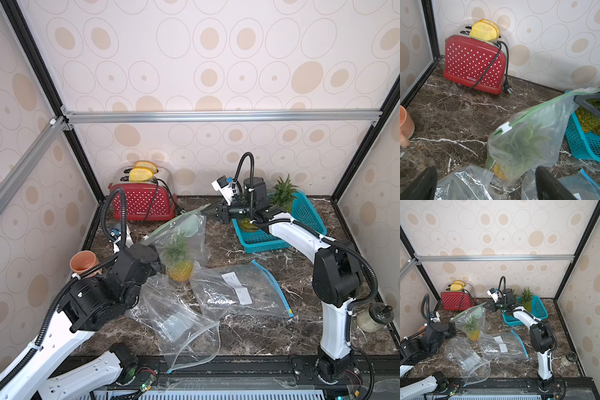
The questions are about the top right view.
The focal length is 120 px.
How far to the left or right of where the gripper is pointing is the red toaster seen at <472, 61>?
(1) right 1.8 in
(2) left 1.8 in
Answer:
2
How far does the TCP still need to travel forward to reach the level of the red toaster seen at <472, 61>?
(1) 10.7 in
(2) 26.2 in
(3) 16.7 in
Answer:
3
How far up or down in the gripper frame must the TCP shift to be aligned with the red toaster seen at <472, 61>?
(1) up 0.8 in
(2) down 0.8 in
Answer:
1
